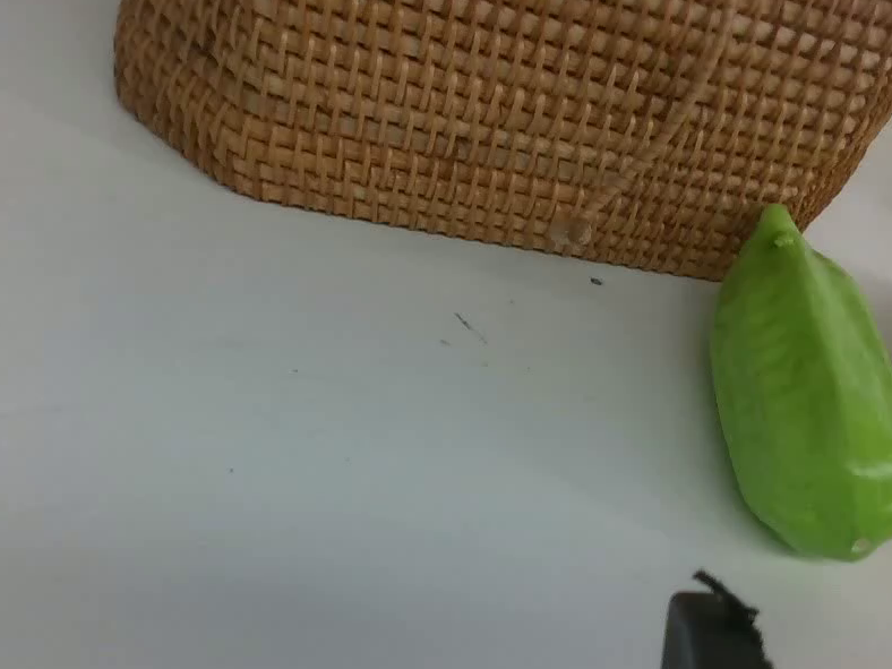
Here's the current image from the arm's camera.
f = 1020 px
Exceeds 30 mm in width: the bitter gourd? (yes/no)
Answer:
yes
what is distance of the bitter gourd to the camera
(Unit: mm)
Answer:
273 mm from the camera.
